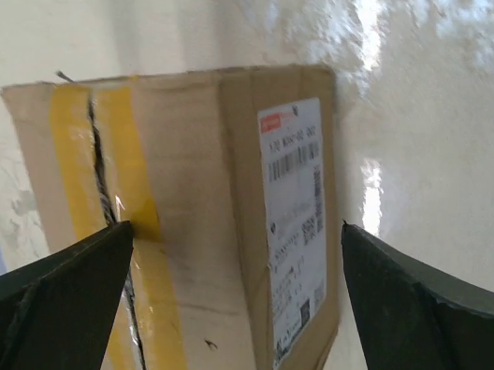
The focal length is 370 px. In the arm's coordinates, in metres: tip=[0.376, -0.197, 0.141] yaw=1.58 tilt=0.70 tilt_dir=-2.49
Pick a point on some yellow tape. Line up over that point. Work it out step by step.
Yellow tape: pixel (159, 317)
Where the gripper would land: (235, 231)
Offset right in the picture ≈ -0.030 m
Offset up in the picture ≈ -0.042 m
Picture right, in the arm's axes = (cos(yaw), sin(yaw)) = (cos(1.58), sin(1.58)) = (-0.009, 1.000)
Picture up, in the arm's axes = (-sin(yaw), cos(yaw)) = (-1.000, -0.009)
Move = offset right * picture right + offset up * picture up = -0.030 * (-0.009, 1.000) + (-0.042) * (-1.000, -0.009) = (0.042, -0.030) m
Target = tip + move = (0.376, -0.197) + (0.042, -0.030) = (0.418, -0.227) m
Length of the move = sqrt(0.042^2 + (-0.030)^2) = 0.052 m
Lined up before moving (within 0.02 m)? 0.052 >= 0.02, so no
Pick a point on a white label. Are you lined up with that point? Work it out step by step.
White label: pixel (288, 126)
Where the gripper would land: (235, 231)
Offset right in the picture ≈ 0.005 m
Offset up in the picture ≈ 0.037 m
Picture right, in the arm's axes = (cos(yaw), sin(yaw)) = (cos(1.58), sin(1.58)) = (-0.009, 1.000)
Picture up, in the arm's axes = (-sin(yaw), cos(yaw)) = (-1.000, -0.009)
Move = offset right * picture right + offset up * picture up = 0.005 * (-0.009, 1.000) + 0.037 * (-1.000, -0.009) = (-0.037, 0.005) m
Target = tip + move = (0.376, -0.197) + (-0.037, 0.005) = (0.339, -0.192) m
Length of the move = sqrt((-0.037)^2 + 0.005^2) = 0.037 m
Lined up (within 0.02 m)? 0.037 >= 0.02, so no
